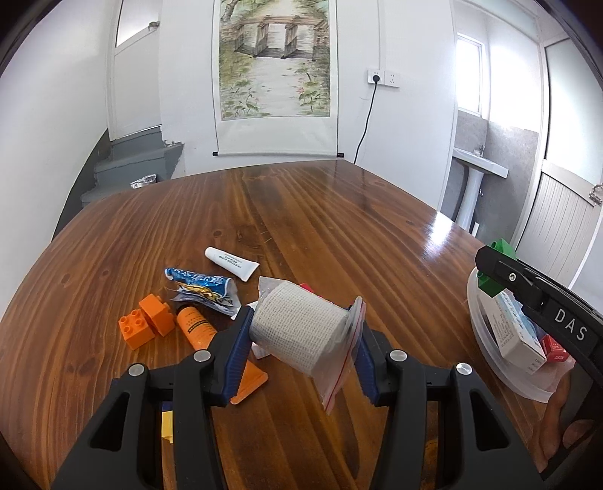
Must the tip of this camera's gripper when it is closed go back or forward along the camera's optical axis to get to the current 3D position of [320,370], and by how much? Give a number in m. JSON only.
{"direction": "back", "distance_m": 0.039}

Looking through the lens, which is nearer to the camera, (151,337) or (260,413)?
(260,413)

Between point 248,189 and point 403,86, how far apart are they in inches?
41.19

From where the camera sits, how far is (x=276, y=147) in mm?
1232

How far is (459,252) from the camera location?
32.0cm

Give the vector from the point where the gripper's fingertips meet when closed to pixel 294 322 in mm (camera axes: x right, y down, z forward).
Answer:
(-1, -4, -32)

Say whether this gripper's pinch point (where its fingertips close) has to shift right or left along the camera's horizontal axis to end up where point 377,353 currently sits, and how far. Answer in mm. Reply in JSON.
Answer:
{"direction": "right", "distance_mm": 30}

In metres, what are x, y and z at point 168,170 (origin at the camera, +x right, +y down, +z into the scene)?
(-0.830, -0.527, 1.262)

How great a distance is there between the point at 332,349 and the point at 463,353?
0.610 ft

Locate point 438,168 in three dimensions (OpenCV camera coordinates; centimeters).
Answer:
(80.5, -47.8, 108.7)

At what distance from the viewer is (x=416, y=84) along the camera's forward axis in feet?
2.830

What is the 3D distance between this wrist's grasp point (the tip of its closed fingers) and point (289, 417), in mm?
92

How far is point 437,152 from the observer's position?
1042 mm

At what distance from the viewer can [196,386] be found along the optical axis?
0.057 meters

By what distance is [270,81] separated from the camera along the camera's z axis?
3.337 ft

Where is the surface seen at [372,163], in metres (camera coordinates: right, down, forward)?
(0.412, -0.488, 1.172)

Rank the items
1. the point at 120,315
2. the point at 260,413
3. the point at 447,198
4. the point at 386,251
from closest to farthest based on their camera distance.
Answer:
the point at 260,413 → the point at 120,315 → the point at 386,251 → the point at 447,198

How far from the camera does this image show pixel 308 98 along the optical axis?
1.040m

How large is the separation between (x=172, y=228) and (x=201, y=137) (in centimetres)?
119.2

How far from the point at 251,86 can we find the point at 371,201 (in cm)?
108.3

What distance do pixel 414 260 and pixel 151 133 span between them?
6.128ft

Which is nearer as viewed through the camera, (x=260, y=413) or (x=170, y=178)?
(x=260, y=413)

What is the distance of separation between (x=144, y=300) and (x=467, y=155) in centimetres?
227.2

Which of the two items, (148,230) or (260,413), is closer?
(260,413)

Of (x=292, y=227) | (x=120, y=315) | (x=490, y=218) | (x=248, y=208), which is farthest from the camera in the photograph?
(x=490, y=218)

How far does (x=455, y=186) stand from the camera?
6.011ft

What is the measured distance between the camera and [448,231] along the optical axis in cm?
37.3
